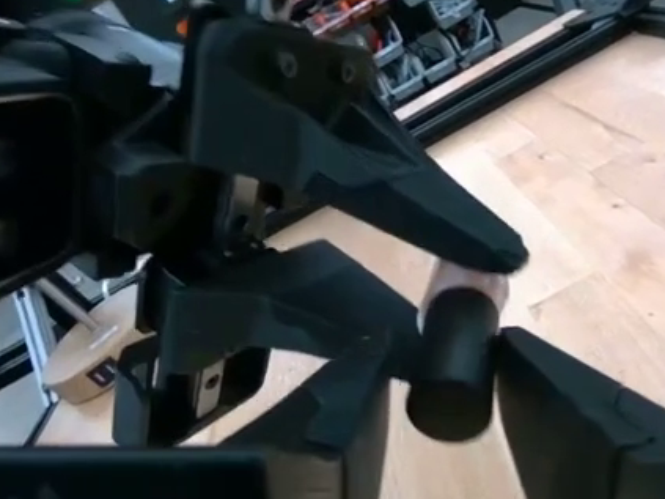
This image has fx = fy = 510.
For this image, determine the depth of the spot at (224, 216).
145 mm
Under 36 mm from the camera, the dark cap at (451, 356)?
Nope
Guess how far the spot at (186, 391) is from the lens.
159 mm
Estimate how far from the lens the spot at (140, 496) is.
37 mm
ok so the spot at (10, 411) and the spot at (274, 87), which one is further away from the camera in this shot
The spot at (10, 411)
